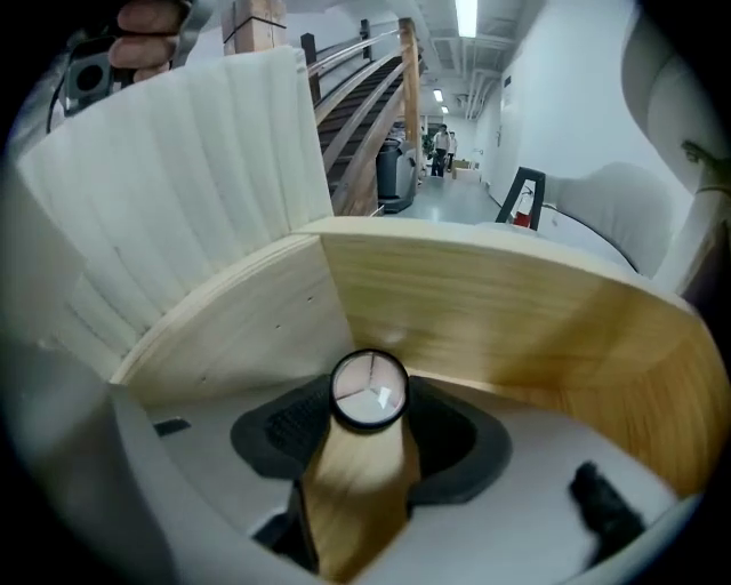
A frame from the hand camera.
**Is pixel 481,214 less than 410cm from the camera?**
Yes

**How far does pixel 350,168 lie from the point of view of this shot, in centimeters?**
100.9

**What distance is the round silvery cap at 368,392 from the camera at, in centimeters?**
9.6

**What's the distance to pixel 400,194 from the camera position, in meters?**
1.622

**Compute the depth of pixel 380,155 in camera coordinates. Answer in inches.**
51.8

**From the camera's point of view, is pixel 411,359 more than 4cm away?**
Yes

